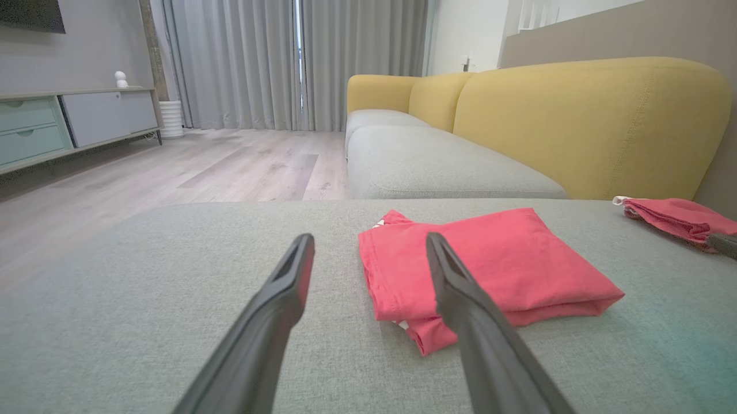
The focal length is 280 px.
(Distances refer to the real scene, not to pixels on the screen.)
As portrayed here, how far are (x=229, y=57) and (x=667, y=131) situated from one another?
12.785 feet

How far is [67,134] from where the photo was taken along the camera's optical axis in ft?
5.27

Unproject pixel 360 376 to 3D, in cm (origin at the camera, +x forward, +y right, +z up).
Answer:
(19.2, -0.6, -10.9)

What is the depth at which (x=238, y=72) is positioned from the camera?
3321mm

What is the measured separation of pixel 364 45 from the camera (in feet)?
10.83

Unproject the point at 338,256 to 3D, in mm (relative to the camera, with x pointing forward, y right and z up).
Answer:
(308, -33, -41)

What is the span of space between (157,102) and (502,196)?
118.63 inches

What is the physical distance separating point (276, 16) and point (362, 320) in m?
3.88

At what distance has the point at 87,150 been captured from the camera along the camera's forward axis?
2226 millimetres

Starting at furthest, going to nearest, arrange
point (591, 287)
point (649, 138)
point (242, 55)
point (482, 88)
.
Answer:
point (242, 55) > point (482, 88) > point (649, 138) > point (591, 287)

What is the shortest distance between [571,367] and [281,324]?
0.758 ft

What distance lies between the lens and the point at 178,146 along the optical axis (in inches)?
100.28

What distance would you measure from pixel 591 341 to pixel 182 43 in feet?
14.09

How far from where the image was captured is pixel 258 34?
3.18 meters

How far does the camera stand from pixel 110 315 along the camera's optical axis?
23.0 cm

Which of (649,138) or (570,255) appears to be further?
(649,138)

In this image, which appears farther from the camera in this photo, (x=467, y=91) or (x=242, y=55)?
(x=242, y=55)

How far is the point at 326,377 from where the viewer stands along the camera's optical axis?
19.1 centimetres

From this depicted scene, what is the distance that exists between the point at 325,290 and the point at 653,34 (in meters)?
1.28

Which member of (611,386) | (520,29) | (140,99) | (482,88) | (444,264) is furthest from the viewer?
(140,99)

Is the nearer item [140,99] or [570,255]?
[570,255]

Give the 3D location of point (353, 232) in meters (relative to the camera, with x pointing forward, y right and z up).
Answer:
(0.361, -0.018, -0.016)

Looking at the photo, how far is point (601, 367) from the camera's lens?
20.3cm
